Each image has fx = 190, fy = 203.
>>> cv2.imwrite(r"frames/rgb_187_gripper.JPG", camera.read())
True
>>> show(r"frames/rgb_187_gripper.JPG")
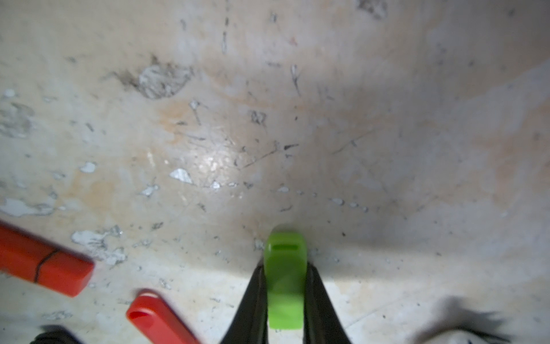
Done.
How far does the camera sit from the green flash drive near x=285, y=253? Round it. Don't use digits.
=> Three inches.
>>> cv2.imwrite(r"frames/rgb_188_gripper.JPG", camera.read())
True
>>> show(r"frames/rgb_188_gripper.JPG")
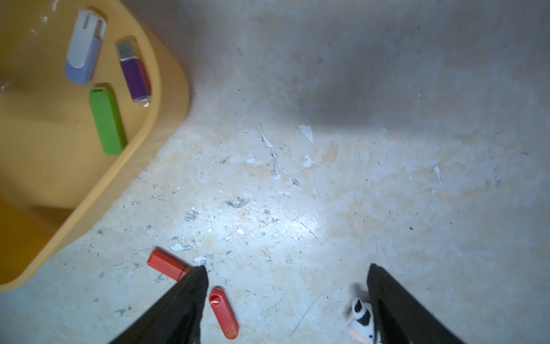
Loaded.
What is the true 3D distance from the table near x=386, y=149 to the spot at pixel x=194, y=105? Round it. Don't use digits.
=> Eight inches.
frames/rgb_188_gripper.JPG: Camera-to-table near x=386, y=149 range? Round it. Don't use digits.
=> Eight inches.
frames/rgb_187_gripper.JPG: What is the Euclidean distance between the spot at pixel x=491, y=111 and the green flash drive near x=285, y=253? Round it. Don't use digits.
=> Three inches.
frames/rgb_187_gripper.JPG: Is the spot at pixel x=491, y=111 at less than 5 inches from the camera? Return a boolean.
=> True
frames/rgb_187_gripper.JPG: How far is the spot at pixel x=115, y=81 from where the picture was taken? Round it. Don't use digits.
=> Two inches.
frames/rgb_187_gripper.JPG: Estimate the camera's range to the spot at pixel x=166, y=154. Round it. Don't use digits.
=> Three inches.
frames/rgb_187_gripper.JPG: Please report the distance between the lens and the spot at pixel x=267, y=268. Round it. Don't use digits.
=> Three inches.
